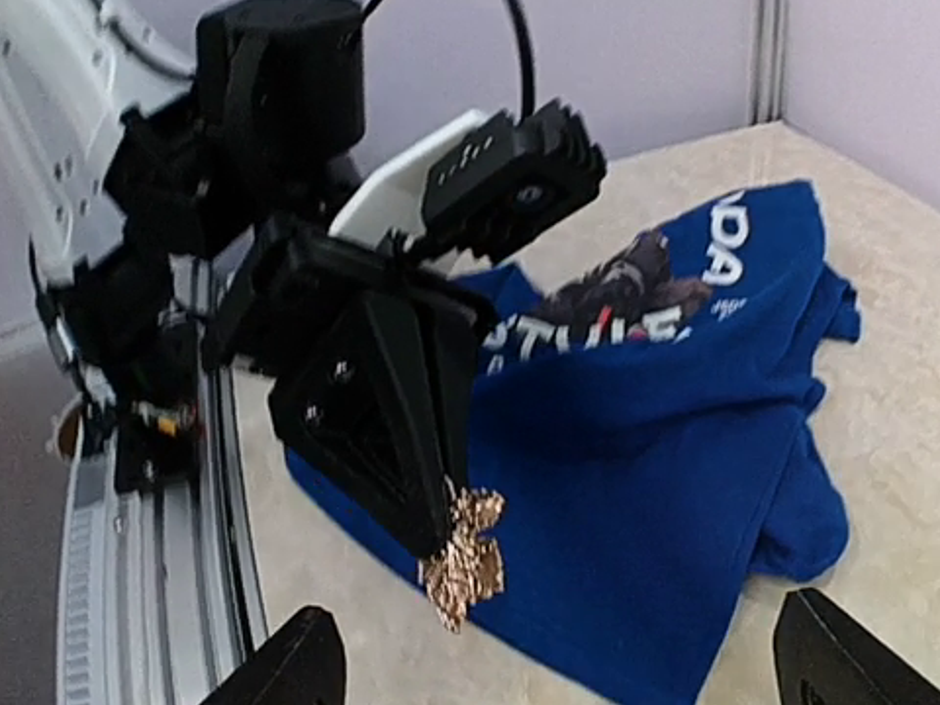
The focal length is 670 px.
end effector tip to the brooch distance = 3 in
